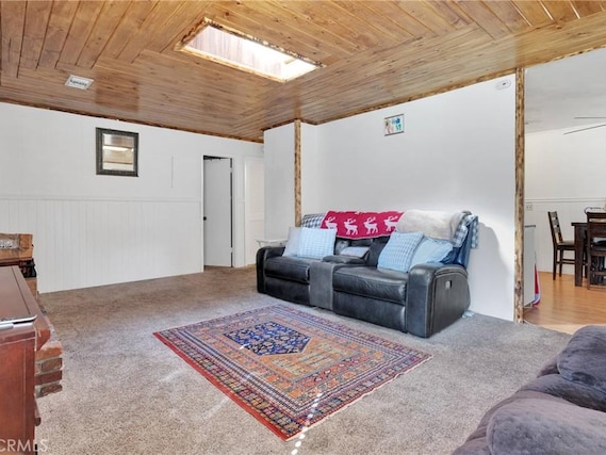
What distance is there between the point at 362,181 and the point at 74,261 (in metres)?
3.86

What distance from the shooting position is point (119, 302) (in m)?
3.94

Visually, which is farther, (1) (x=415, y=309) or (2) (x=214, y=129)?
(2) (x=214, y=129)

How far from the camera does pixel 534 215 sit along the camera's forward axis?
19.4 feet

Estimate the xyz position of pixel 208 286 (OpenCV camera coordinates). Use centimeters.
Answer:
(-128, 79, 476)

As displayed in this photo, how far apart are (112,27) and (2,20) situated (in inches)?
26.6

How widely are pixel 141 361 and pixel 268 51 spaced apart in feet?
9.46

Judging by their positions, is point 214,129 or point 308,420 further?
point 214,129

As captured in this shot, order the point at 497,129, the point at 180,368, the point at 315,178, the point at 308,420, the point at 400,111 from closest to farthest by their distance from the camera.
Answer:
the point at 308,420 < the point at 180,368 < the point at 497,129 < the point at 400,111 < the point at 315,178

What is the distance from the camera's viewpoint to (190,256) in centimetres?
570

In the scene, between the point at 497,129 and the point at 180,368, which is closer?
the point at 180,368

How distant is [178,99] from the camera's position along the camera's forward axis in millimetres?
4144

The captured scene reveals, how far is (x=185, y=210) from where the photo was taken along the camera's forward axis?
5640mm

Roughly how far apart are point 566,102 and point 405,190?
232cm

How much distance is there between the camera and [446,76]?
3.39 m

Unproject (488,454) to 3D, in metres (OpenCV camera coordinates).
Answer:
(0.36, 0.44, 0.68)

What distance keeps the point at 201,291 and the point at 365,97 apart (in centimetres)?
307

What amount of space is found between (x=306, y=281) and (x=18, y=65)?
10.7ft

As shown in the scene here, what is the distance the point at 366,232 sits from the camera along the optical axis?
3.90 meters

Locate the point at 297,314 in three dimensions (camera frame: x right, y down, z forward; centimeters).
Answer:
(-5, 85, 342)

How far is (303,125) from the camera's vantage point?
5.03 metres

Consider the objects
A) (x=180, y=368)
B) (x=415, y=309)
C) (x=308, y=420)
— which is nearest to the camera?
(x=308, y=420)

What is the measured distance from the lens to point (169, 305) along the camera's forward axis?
3.80 m
